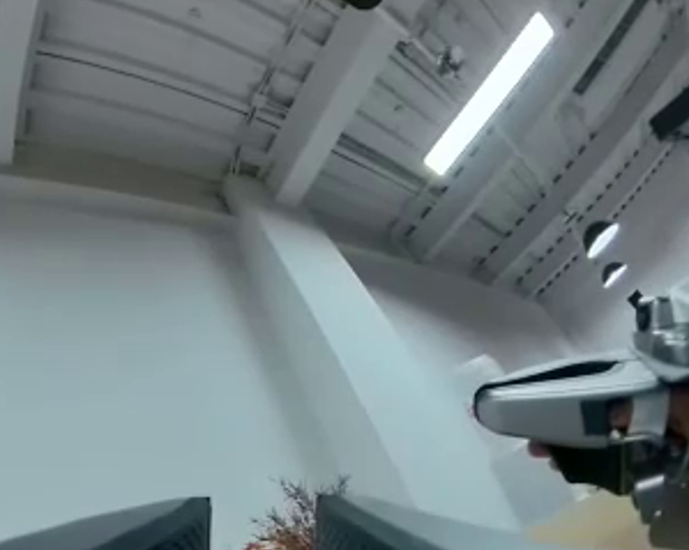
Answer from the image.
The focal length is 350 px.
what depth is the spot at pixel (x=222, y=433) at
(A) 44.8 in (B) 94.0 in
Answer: (A) 44.8 in
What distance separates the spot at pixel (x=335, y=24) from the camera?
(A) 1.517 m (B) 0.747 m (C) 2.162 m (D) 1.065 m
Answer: (C) 2.162 m
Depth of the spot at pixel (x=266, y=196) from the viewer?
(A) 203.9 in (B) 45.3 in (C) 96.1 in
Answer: (C) 96.1 in
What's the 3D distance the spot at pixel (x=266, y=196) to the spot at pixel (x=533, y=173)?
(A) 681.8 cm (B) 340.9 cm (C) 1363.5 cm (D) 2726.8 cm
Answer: (B) 340.9 cm
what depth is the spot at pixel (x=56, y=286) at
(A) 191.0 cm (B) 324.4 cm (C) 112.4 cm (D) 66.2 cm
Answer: (C) 112.4 cm
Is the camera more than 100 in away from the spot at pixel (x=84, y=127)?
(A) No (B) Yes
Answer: (A) No
